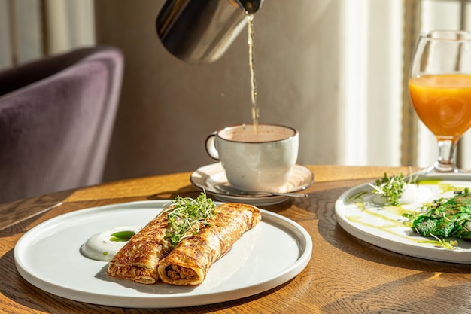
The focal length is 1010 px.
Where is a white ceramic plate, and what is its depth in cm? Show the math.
Location: (93, 285)
Edges: (14, 257), (308, 260)
Apparent size = √((308 − 14)² + (260 − 257)²) = 294 px
Actual size ≈ 27.0 cm
Depth = focal length × actual size / apparent size = 1010 × 27.0 / 294 = 92.8 cm
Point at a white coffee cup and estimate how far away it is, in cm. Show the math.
Location: (255, 155)
Edges: (206, 149), (296, 160)
Apparent size = √((296 − 206)² + (160 − 149)²) = 91 px
Actual size ≈ 10.2 cm
Depth = focal length × actual size / apparent size = 1010 × 10.2 / 91 = 113.2 cm
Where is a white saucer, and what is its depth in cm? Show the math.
Location: (220, 178)
Edges: (191, 182), (310, 185)
Apparent size = √((310 − 191)² + (185 − 182)²) = 119 px
Actual size ≈ 14.1 cm
Depth = focal length × actual size / apparent size = 1010 × 14.1 / 119 = 119.7 cm
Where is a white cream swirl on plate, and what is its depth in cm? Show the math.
Location: (107, 242)
Edges: (83, 254), (140, 227)
Apparent size = √((140 − 83)² + (254 − 227)²) = 63 px
Actual size ≈ 6.0 cm
Depth = focal length × actual size / apparent size = 1010 × 6.0 / 63 = 96.2 cm
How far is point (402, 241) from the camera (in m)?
0.962
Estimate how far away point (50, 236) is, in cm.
101.1
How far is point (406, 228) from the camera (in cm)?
99.8
